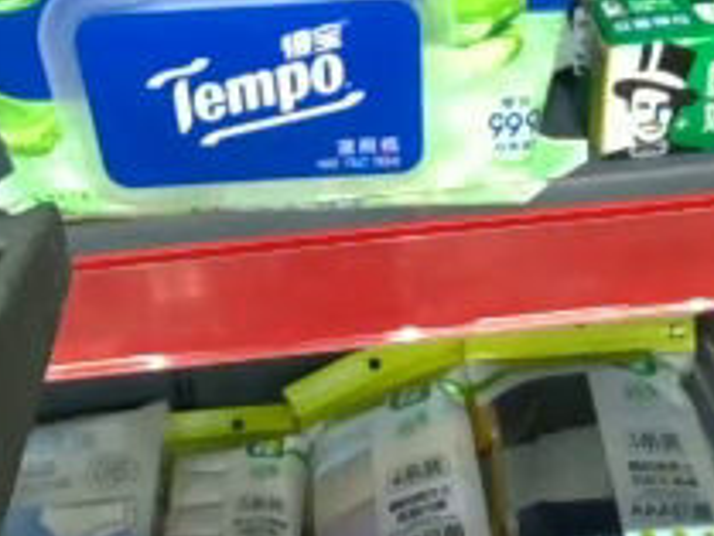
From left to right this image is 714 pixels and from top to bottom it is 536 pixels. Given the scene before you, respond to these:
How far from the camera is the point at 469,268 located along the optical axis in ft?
1.281

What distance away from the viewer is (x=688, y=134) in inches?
15.68

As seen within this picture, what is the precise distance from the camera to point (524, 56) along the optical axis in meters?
0.354

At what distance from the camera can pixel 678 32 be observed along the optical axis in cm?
37.6

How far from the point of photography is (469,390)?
75.4 centimetres

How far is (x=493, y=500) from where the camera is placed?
69.4 centimetres

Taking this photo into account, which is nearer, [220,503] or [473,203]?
[473,203]

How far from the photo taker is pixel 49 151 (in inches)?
13.74

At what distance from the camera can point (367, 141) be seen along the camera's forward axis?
14.14 inches

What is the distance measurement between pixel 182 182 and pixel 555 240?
5.14 inches

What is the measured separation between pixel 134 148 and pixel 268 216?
0.049 m

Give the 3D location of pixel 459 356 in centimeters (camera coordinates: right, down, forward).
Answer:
(7.0, 6.1, 76.1)

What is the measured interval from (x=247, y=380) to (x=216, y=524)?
0.437 feet

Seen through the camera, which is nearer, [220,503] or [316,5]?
[316,5]

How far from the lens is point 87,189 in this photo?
35.6cm

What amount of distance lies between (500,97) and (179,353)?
139 millimetres

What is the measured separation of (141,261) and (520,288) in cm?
13.2

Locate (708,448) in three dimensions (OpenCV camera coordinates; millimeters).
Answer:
(227, 117, 709)

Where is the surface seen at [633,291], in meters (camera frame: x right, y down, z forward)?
(0.102, 0.009, 0.408)

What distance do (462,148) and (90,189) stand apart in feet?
0.393
